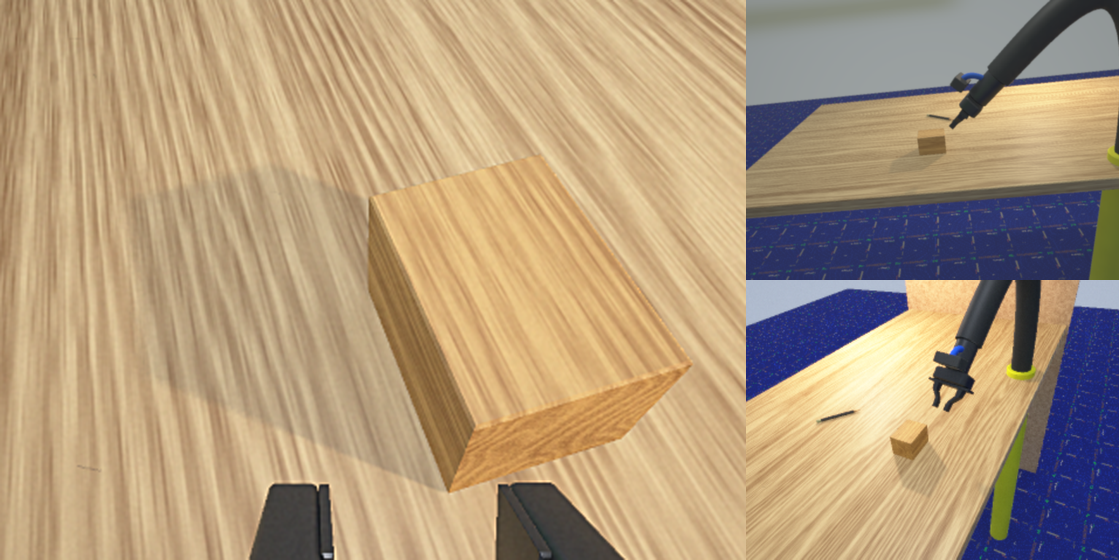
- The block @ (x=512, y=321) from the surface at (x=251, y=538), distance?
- They're about 0.10 meters apart.
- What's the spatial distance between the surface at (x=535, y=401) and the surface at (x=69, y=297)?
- Around 0.17 meters.
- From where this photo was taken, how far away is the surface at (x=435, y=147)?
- Its depth is about 0.26 meters.
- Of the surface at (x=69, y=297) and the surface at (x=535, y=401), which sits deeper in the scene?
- I think the surface at (x=69, y=297).
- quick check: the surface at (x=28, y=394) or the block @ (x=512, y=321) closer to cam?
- Looks like the block @ (x=512, y=321).
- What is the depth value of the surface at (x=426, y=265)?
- That's 0.17 meters.
